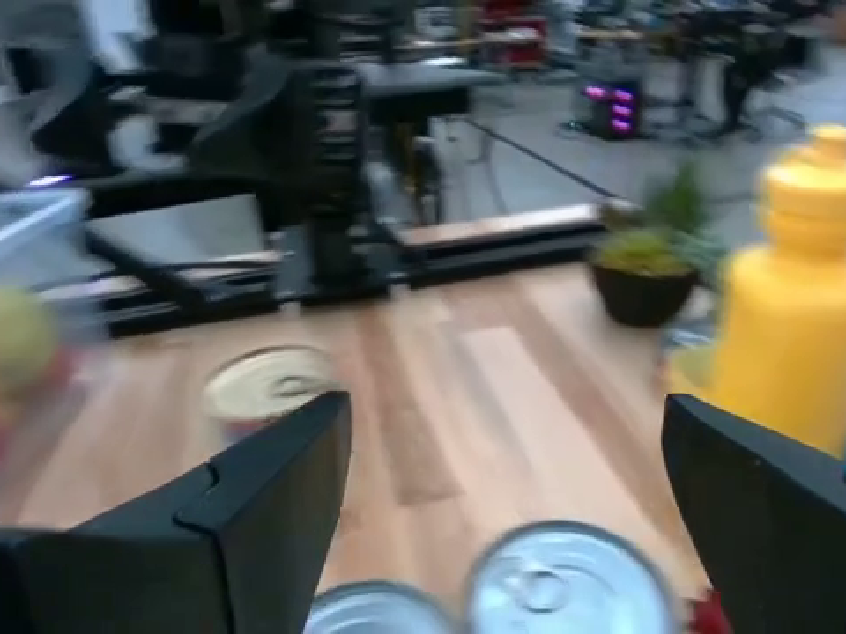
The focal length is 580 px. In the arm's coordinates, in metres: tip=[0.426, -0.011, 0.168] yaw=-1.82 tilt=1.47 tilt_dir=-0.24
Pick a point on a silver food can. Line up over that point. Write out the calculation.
Silver food can: pixel (564, 582)
Spot straight below the gripper: below the image
Offset right in the image ≈ 0.025 m
Offset up in the image ≈ 0.085 m
Image right, in the arm's axes = (cos(yaw), sin(yaw)) = (cos(-1.82), sin(-1.82)) = (-0.247, -0.969)
Image up, in the arm's axes = (-sin(yaw), cos(yaw)) = (0.969, -0.247)
Move = offset right × image right + offset up × image up = 0.025 × (-0.247, -0.969) + 0.085 × (0.969, -0.247) = (0.076, -0.045) m
Target = tip + move = (0.426, -0.011) + (0.076, -0.045) = (0.502, -0.056) m
Length of the move = √(0.076² + (-0.045)²) = 0.088 m
Lined up before the move (within 0.02 m)? 0.088 ≥ 0.02, so no
